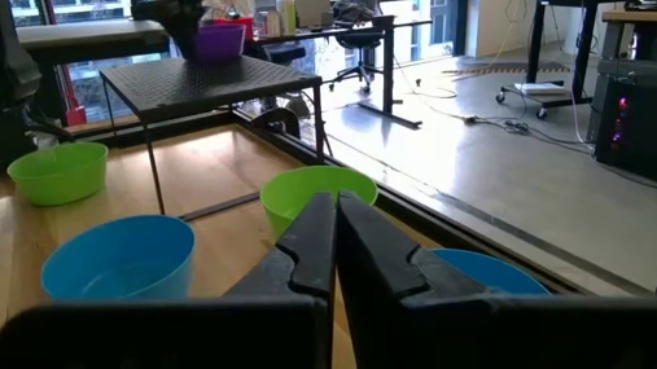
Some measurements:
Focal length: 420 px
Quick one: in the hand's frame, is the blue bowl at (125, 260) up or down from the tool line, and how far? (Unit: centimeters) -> Move the gripper 19 centimeters down.
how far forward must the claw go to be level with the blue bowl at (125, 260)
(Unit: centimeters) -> Roughly 23 centimeters.
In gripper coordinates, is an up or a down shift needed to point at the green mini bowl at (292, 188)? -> It's down in the gripper's frame.
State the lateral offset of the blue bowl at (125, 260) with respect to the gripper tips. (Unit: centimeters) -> Roughly 17 centimeters to the left.
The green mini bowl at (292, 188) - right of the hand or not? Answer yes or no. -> no
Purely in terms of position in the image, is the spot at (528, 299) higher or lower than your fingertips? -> In the image, the spot at (528, 299) appears lower than the fingertips.
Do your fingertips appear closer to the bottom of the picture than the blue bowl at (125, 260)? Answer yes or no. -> No.
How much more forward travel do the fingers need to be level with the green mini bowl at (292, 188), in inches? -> Something like 13 inches.
